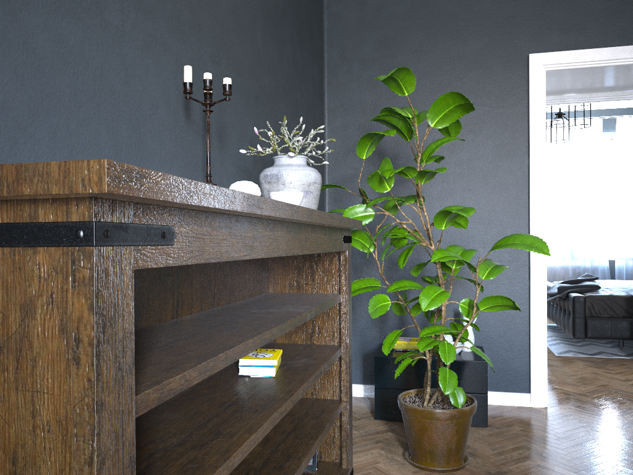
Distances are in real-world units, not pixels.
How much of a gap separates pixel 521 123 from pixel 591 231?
4755 millimetres

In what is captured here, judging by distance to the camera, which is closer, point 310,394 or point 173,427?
point 173,427

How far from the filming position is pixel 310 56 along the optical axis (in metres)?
3.49

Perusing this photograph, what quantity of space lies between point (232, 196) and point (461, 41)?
317cm

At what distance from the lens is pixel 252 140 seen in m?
2.45

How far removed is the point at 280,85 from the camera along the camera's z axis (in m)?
2.87

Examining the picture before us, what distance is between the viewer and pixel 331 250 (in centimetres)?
205

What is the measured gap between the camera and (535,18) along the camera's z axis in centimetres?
355

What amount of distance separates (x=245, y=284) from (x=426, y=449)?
46.4 inches

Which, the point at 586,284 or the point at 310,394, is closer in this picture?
the point at 310,394

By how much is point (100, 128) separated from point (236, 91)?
98 cm

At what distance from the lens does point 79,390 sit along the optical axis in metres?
0.68

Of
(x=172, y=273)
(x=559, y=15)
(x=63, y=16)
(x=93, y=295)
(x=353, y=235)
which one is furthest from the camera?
(x=559, y=15)

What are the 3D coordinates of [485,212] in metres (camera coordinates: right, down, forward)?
(1.12, -0.22, 3.64)

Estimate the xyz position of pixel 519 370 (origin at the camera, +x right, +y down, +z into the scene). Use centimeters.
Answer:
(133, 82, 359)

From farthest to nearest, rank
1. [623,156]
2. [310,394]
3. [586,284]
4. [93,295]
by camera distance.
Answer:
[623,156] → [586,284] → [310,394] → [93,295]

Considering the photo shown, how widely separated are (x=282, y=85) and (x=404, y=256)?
113 centimetres

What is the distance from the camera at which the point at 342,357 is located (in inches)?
94.0

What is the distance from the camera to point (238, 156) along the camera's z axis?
7.49 feet

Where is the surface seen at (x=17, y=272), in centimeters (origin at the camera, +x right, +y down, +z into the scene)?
(-38, 3, 70)

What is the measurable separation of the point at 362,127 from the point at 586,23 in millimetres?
1553

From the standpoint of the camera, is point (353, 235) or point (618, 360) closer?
point (353, 235)

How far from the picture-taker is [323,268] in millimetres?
2463
